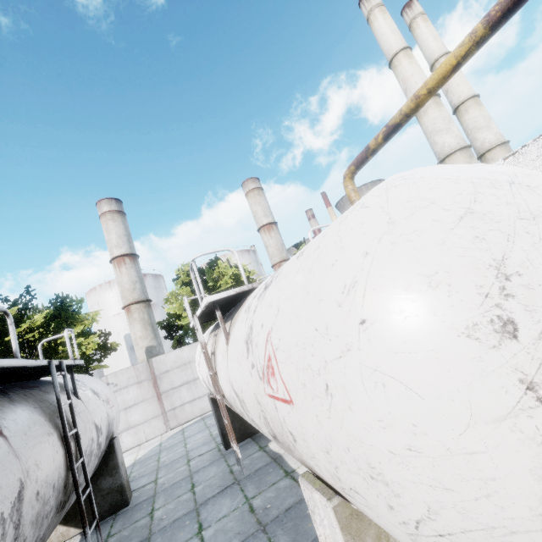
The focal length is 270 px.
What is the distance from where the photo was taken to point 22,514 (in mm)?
3135

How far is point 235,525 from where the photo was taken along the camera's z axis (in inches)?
201

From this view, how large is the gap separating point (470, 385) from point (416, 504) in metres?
0.68

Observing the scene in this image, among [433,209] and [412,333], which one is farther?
[433,209]

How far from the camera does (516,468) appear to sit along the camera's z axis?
117 centimetres

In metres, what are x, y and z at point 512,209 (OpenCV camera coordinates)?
(1.34, -0.34, 1.51)

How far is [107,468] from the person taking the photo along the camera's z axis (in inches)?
295

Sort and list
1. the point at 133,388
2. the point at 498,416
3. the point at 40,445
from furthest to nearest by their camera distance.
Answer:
1. the point at 133,388
2. the point at 40,445
3. the point at 498,416

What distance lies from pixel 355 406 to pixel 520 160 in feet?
75.8

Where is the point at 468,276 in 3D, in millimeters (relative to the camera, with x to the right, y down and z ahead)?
(997, 28, 1366)

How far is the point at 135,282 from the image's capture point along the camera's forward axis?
57875 millimetres

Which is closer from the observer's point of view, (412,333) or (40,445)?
(412,333)

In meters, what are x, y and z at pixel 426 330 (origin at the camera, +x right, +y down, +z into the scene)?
(0.78, 0.30, 1.36)

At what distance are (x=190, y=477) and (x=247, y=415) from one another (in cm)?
544

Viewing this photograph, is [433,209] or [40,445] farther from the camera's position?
[40,445]

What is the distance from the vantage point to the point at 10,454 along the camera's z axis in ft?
10.8

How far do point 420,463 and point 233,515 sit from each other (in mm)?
5854

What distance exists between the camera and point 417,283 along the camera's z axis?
57.2 inches

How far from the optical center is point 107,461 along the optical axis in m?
7.54

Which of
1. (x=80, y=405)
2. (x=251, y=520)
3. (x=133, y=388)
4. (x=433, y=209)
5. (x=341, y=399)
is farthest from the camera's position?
(x=133, y=388)

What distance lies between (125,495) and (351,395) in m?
9.22

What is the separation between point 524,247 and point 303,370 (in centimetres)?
146

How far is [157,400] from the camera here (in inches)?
553
